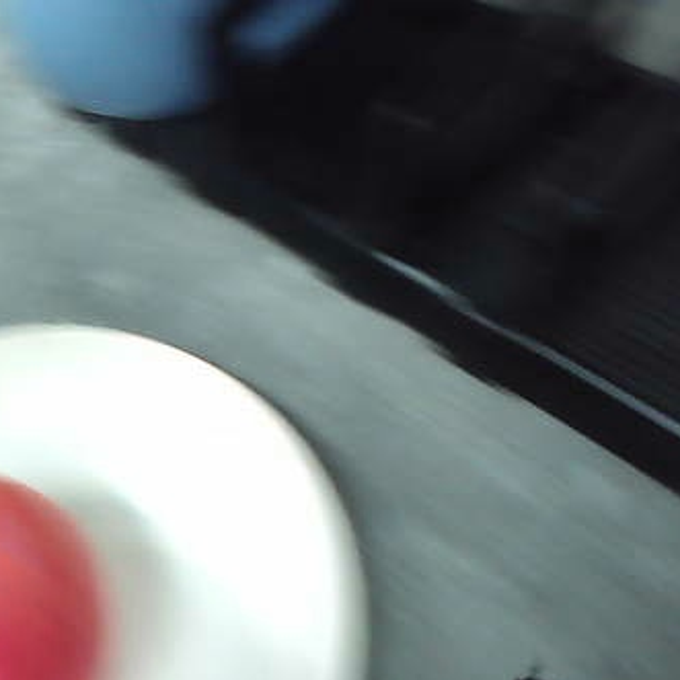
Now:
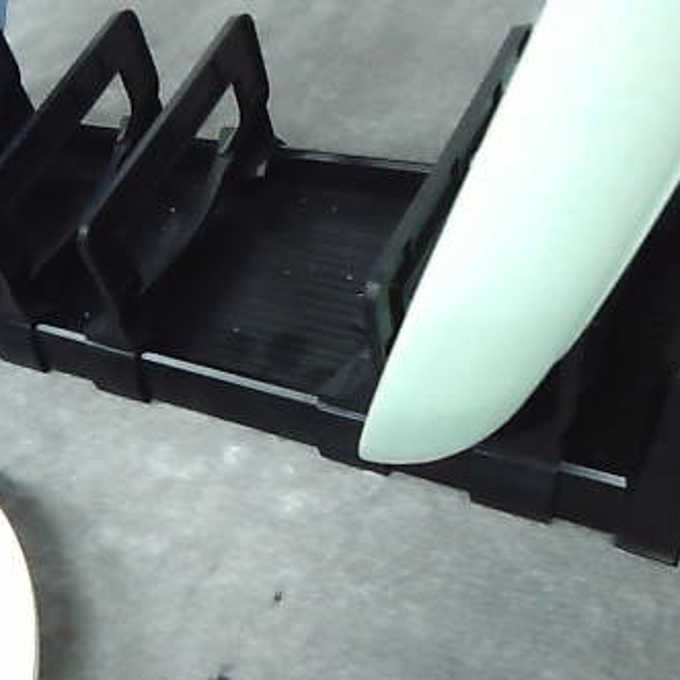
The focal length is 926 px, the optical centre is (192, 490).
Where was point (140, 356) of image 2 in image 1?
[506, 332]
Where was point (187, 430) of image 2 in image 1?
[534, 433]
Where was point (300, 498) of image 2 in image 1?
[666, 563]
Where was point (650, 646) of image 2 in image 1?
out of view
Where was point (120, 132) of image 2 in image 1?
[534, 38]
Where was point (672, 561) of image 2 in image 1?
out of view
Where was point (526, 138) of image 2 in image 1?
out of view
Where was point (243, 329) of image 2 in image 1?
[632, 330]
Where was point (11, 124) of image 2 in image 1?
out of view
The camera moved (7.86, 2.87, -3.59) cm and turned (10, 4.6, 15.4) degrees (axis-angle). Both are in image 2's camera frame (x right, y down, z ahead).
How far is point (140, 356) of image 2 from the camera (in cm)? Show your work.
Match in image 1: (506, 332)
Lens distortion: small
With the camera's turn undone = (506, 332) rotated by (-10, -4.6, -15.4) degrees = (391, 431)
Parallax in x = 391 - 140 = 251 px
Pixels from centre = 391 - 192 = 199 px
Depth = (focal length * move right - pixels from centre * move ahead) / parallax = (926 * 7.86 - 199 * (-3.59)) / 251 = (7278.36 - (-714.41)) / 251 = 7992.77 / 251 = 31.8 cm
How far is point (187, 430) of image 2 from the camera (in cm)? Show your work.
Match in image 1: (534, 433)
Lens distortion: small
With the camera's turn undone = (534, 433) rotated by (-10, -4.6, -15.4) degrees = (446, 516)
Parallax in x = 446 - 187 = 259 px
Pixels from centre = 446 - 192 = 254 px
Depth = (focal length * move right - pixels from centre * move ahead) / parallax = (926 * 7.86 - 254 * (-3.59)) / 259 = (7278.36 - (-911.86)) / 259 = 8190.22 / 259 = 31.6 cm
